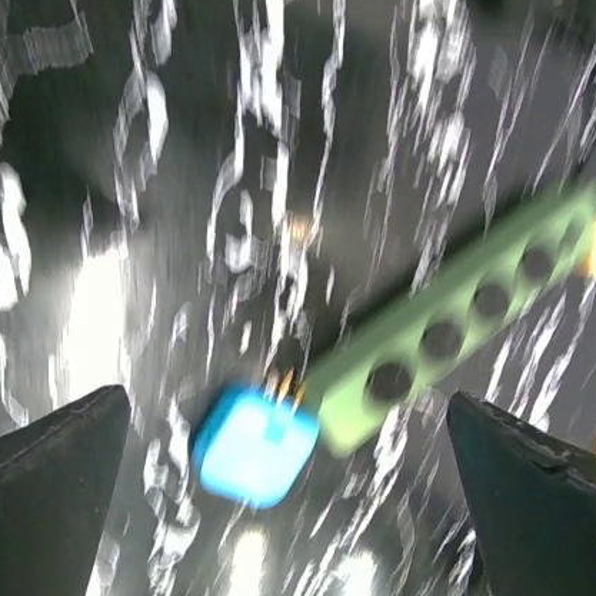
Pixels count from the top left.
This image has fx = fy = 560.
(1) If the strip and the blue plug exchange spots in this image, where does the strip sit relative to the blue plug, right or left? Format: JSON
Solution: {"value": "left"}
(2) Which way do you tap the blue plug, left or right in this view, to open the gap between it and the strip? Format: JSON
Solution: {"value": "left"}
